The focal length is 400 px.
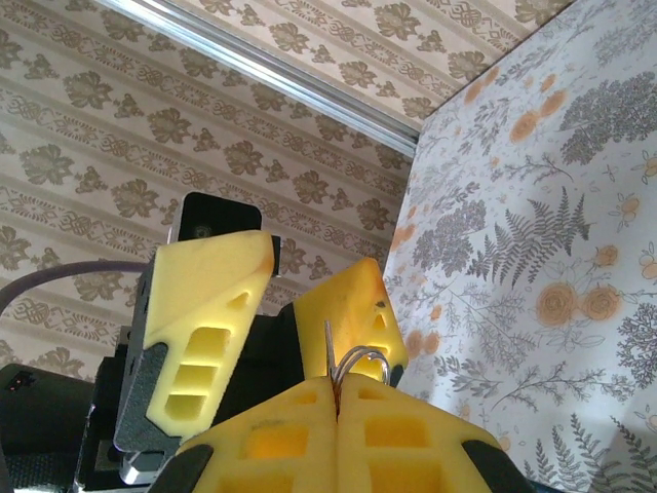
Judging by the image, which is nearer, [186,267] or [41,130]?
[186,267]

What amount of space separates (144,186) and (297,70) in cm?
35.4

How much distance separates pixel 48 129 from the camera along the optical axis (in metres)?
0.628

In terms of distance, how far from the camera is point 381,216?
80.9 centimetres

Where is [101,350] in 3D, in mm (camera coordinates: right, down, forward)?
(-349, 158, 601)

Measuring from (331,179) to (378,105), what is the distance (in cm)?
17.7

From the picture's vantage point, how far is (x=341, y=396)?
7.9cm

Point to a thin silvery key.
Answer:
(330,351)

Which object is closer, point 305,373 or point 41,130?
point 305,373

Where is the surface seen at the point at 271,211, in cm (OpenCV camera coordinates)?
(-10.9, -6.4, 73.3)

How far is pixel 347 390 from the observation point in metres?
0.082

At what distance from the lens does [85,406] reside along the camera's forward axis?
19.2 cm

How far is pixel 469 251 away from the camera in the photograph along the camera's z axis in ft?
1.619

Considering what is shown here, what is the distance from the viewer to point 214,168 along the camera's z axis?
2.324 feet

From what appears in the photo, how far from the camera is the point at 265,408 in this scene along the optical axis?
0.075 m

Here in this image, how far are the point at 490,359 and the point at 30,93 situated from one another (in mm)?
763

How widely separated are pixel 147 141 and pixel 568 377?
68.0cm

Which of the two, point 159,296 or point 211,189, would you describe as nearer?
point 159,296
